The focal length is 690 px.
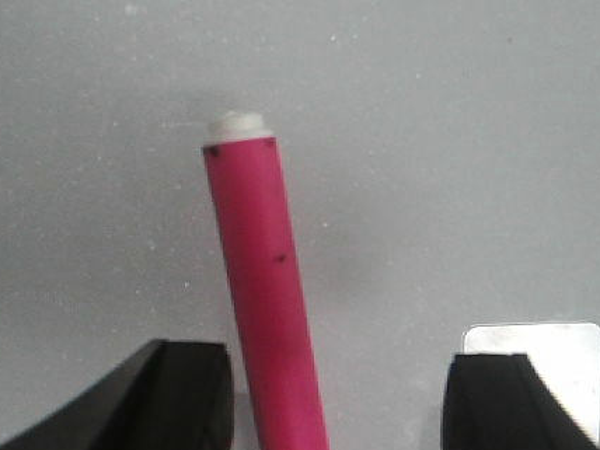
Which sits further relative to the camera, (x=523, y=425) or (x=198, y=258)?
(x=198, y=258)

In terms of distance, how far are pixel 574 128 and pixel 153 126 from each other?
0.317 feet

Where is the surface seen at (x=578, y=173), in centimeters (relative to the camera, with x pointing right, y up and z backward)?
(6.6, 1.2, -16.0)

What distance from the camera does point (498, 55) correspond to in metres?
0.156

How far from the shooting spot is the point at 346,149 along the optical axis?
0.514ft

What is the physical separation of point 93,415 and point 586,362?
0.402 feet

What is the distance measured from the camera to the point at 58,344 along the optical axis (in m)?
0.157

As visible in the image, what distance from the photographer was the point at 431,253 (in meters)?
0.160

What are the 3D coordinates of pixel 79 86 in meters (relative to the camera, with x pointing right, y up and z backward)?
(-0.047, 0.030, -0.153)

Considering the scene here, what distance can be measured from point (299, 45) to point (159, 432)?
0.094 m

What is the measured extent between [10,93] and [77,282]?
0.042 meters

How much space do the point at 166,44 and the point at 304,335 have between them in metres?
0.070

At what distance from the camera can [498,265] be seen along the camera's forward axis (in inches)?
6.32

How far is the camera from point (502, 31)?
156 millimetres

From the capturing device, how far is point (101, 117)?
0.153m

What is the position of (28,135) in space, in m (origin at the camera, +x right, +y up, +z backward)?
(-0.058, 0.019, -0.153)

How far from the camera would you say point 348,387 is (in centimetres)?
16.2

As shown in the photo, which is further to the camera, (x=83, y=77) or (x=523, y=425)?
(x=83, y=77)

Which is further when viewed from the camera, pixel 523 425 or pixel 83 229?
pixel 83 229

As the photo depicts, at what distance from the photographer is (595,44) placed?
15.7 centimetres

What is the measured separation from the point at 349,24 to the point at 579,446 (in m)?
0.103
